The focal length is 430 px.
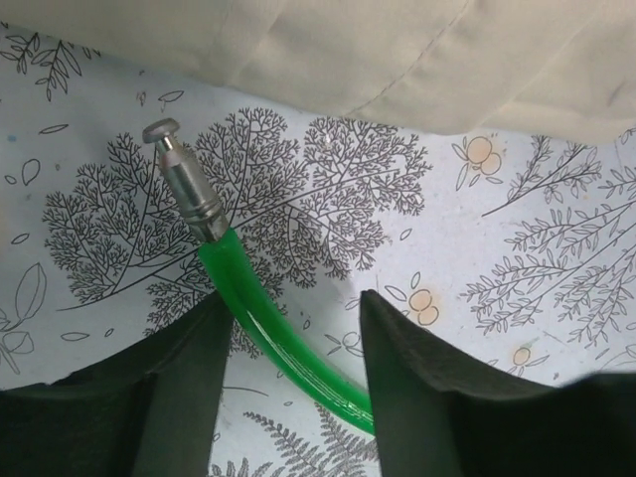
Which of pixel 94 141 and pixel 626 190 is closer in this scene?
pixel 94 141

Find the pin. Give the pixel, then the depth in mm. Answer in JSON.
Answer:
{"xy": [184, 189], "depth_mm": 114}

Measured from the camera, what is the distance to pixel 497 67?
107 millimetres

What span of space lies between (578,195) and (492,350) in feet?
0.238

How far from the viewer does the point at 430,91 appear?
4.54 inches

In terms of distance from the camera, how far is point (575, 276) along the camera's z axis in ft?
0.604

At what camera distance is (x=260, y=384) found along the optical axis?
16.4 centimetres

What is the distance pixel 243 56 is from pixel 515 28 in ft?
0.205

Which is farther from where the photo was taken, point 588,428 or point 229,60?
point 229,60

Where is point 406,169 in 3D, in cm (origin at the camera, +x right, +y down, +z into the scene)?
(3.2, -2.5, 15.5)

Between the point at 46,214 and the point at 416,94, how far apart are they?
0.118 m

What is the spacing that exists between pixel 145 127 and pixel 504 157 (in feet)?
0.420

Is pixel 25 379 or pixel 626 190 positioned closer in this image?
pixel 25 379

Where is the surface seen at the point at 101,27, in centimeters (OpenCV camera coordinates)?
(-5.0, -4.8, 9.6)

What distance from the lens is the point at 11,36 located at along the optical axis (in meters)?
0.119

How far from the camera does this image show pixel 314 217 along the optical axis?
152 mm

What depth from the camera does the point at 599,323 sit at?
194 millimetres

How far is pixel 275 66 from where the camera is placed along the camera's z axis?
0.105 m
